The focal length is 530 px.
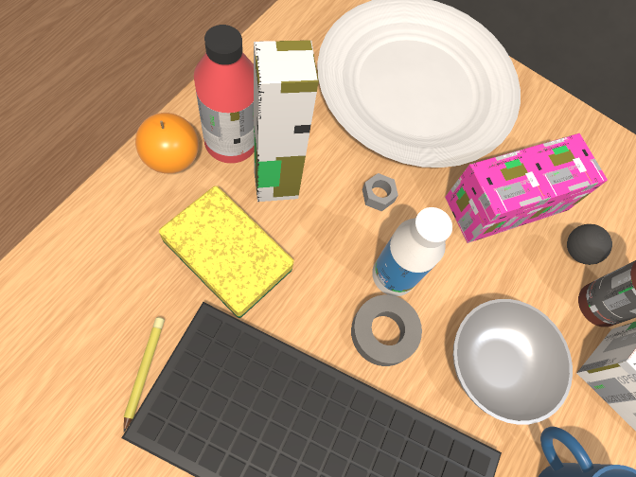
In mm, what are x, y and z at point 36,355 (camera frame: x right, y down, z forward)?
(-245, 102, 466)

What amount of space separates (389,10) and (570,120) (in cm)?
25.6

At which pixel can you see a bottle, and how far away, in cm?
[225,96], 45.6 cm

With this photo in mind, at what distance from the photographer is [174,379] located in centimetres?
45.5

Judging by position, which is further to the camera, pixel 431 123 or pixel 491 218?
pixel 431 123

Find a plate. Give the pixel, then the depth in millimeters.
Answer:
[418,82], 620 millimeters

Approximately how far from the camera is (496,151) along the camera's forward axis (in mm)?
601

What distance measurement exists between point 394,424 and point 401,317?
0.314ft

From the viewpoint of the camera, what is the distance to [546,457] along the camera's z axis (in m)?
0.46

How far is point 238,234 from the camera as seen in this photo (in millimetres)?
501

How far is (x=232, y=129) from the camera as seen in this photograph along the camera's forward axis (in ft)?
1.64

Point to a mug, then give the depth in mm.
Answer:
(581, 457), 415 mm

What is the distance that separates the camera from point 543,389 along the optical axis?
0.49 metres

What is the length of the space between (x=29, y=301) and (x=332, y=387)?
283mm

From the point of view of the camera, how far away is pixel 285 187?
1.713 ft

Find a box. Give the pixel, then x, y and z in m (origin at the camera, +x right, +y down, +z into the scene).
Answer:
(282, 115), at (-0.027, -0.095, 0.408)

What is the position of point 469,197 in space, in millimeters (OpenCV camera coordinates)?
(151, -41, 521)

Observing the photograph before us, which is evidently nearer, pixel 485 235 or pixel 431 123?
pixel 485 235

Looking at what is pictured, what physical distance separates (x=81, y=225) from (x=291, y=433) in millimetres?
280

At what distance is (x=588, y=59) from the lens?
0.82 meters

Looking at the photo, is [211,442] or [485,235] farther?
[485,235]
